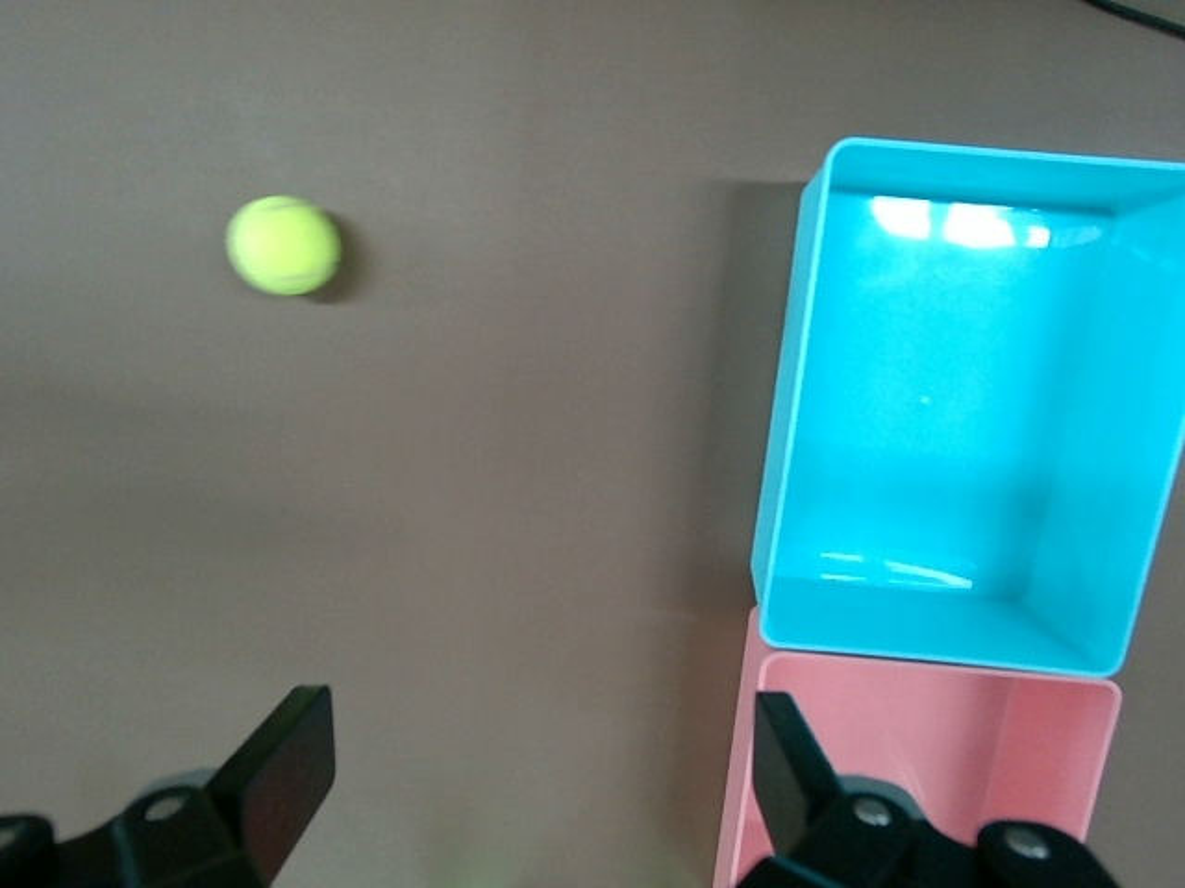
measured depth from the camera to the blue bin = 54.5 centimetres
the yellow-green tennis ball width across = 7.6 centimetres
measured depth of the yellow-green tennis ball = 48.3 centimetres
